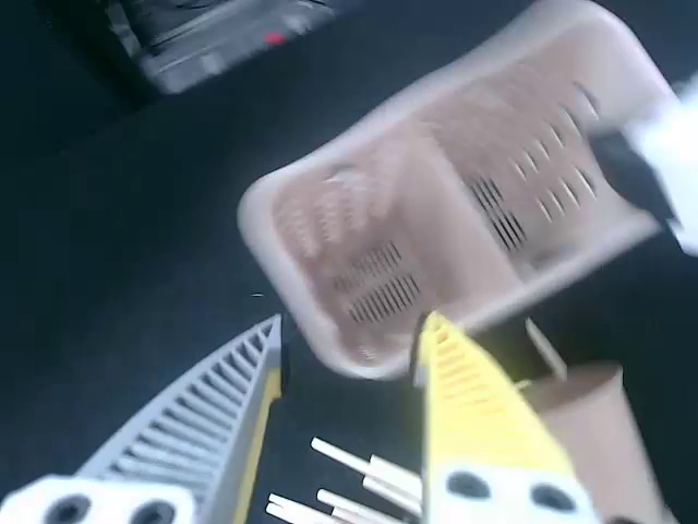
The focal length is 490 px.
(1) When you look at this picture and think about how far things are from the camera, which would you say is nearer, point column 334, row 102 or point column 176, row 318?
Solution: point column 176, row 318
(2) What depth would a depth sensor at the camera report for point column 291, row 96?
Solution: 0.408 metres
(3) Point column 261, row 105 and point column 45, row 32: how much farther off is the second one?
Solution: 0.065 metres
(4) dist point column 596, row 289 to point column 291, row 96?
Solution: 0.271 metres
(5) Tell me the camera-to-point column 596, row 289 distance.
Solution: 0.334 metres
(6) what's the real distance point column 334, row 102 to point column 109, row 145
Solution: 0.186 metres
